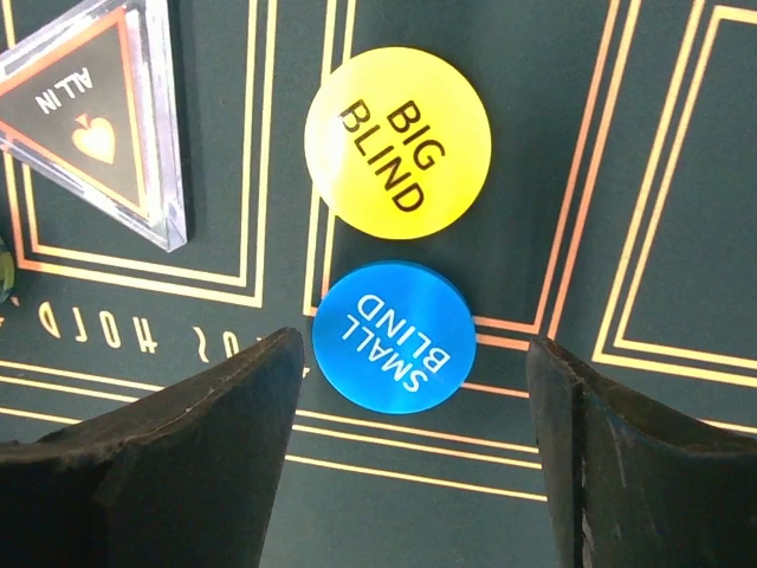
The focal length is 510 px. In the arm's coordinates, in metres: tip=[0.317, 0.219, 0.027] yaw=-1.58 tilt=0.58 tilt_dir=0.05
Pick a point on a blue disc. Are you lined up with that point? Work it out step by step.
Blue disc: pixel (394, 337)
Where the gripper would land: (413, 337)
Gap right in the image ≈ -0.006 m
Gap up in the image ≈ 0.000 m
Image right, in the arm's axes = (cos(yaw), sin(yaw)) = (cos(-1.58), sin(-1.58)) = (-0.009, -1.000)
Image up, in the arm's axes = (-sin(yaw), cos(yaw)) = (1.000, -0.009)
Move = gap right · image right + gap up · image up = -0.006 · (-0.009, -1.000) + 0.000 · (1.000, -0.009) = (0.000, 0.006) m
Target = tip + move = (0.317, 0.219) + (0.000, 0.006) = (0.317, 0.225) m
Length of the move = √(0.000² + 0.006²) = 0.006 m
Lined up (within 0.02 m)? 0.006 < 0.02, so yes
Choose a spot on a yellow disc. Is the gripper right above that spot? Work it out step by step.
Yellow disc: pixel (398, 142)
Where the gripper would land: (413, 337)
Gap right in the image ≈ -0.004 m
Gap up in the image ≈ 0.057 m
Image right, in the arm's axes = (cos(yaw), sin(yaw)) = (cos(-1.58), sin(-1.58)) = (-0.009, -1.000)
Image up, in the arm's axes = (-sin(yaw), cos(yaw)) = (1.000, -0.009)
Move = gap right · image right + gap up · image up = -0.004 · (-0.009, -1.000) + 0.057 · (1.000, -0.009) = (0.057, 0.003) m
Target = tip + move = (0.317, 0.219) + (0.057, 0.003) = (0.374, 0.222) m
Length of the move = √(0.057² + 0.003²) = 0.057 m
Lined up (within 0.02 m)? 0.057 ≥ 0.02, so no
